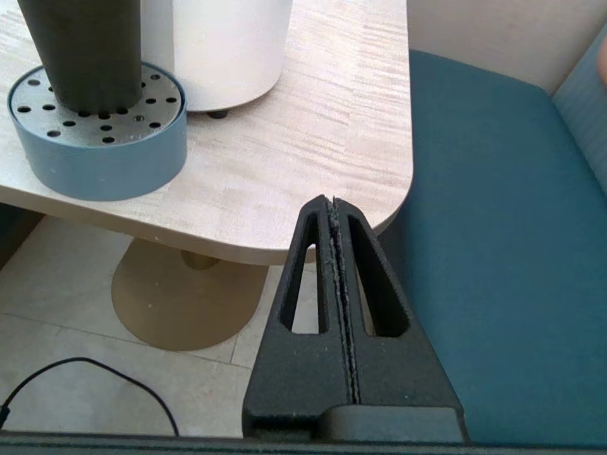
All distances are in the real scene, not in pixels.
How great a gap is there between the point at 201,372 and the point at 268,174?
0.72 metres

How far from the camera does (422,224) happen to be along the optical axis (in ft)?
2.57

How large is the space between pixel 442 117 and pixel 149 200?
36.08 inches

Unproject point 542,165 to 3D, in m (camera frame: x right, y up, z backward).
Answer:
(0.573, 0.149, -0.985)

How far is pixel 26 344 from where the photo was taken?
893mm

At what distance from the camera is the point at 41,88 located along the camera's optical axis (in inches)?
11.49

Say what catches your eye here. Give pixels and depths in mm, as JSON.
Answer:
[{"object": "cup", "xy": [79, 54], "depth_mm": 251}]

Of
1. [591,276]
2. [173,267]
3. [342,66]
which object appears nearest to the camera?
[342,66]

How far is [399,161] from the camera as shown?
39.9 centimetres

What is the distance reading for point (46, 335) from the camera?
3.000ft

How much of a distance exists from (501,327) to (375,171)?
431 mm

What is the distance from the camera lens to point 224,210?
0.31 m

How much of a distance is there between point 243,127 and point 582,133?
1.10 meters

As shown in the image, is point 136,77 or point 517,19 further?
point 517,19

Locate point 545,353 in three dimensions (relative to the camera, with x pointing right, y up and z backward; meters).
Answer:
(0.379, -0.198, -0.642)

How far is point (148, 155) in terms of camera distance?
0.29 metres

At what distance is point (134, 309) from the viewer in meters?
0.99

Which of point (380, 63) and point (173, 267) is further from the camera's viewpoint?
point (173, 267)
